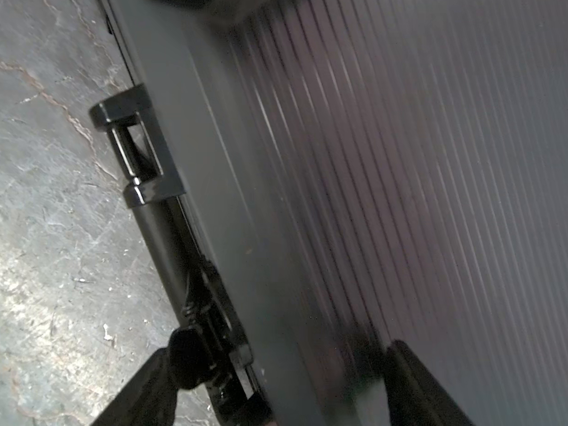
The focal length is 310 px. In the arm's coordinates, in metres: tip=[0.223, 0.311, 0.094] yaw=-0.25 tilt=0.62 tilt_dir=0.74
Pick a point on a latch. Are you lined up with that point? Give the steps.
Latch: at (215, 344)
Going straight down, the gripper lands at: (278, 372)
Offset right in the picture ≈ -0.018 m
Offset up in the picture ≈ 0.008 m
Picture right, in the arm's axes = (cos(yaw), sin(yaw)) = (cos(-0.25), sin(-0.25)) = (0.969, -0.247)
Picture up, in the arm's axes = (-sin(yaw), cos(yaw)) = (0.247, 0.969)
Move = offset right · picture right + offset up · picture up = -0.018 · (0.969, -0.247) + 0.008 · (0.247, 0.969) = (-0.015, 0.012) m
New position = tip + move = (0.223, 0.311) + (-0.015, 0.012) = (0.208, 0.323) m
Distance to move = √((-0.015)² + 0.012²) = 0.019 m
Lined up (within 0.02 m)? 0.019 < 0.02, so yes
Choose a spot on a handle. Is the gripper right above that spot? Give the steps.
Handle: at (147, 196)
Going straight down, the gripper lands at: (278, 372)
Offset right in the picture ≈ -0.039 m
Offset up in the picture ≈ 0.050 m
Picture right, in the arm's axes = (cos(yaw), sin(yaw)) = (cos(-0.25), sin(-0.25)) = (0.969, -0.247)
Picture up, in the arm's axes = (-sin(yaw), cos(yaw)) = (0.247, 0.969)
Move = offset right · picture right + offset up · picture up = -0.039 · (0.969, -0.247) + 0.050 · (0.247, 0.969) = (-0.025, 0.058) m
New position = tip + move = (0.223, 0.311) + (-0.025, 0.058) = (0.198, 0.369) m
Distance to move = √((-0.025)² + 0.058²) = 0.063 m
Lined up (within 0.02 m)? 0.063 ≥ 0.02, so no
